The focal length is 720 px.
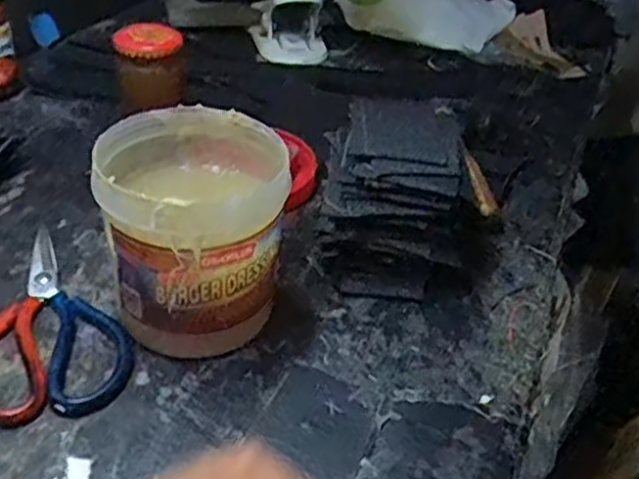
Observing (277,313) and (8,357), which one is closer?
(8,357)

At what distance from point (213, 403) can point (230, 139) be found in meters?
0.176

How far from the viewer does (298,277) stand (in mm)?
559

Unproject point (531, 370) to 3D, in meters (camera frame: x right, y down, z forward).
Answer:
(0.147, 0.091, 0.497)

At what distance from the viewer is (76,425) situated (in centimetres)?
42.9

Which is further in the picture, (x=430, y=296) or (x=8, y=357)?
(x=430, y=296)

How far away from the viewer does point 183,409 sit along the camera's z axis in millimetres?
446

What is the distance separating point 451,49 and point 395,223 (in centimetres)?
46.2

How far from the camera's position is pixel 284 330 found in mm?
507

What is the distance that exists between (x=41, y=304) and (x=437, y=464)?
287mm

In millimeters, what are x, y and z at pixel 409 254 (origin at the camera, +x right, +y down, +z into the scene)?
(66, 11, 523)

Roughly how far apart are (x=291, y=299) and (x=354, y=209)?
8.3 cm

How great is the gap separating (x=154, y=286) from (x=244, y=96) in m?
0.367

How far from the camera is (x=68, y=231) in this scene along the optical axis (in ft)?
1.881

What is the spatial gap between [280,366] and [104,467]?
0.129m

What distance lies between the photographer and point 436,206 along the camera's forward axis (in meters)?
0.497

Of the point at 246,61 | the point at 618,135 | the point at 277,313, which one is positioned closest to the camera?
the point at 277,313

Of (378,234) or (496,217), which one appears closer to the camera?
(378,234)

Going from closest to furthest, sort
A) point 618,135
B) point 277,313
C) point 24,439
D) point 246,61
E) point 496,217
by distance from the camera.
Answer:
point 24,439
point 277,313
point 496,217
point 246,61
point 618,135

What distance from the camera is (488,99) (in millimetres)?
860

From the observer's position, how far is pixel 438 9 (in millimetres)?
917

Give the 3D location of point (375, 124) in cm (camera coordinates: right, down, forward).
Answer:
(4.1, -8.4, 52.2)

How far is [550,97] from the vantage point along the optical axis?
0.849m
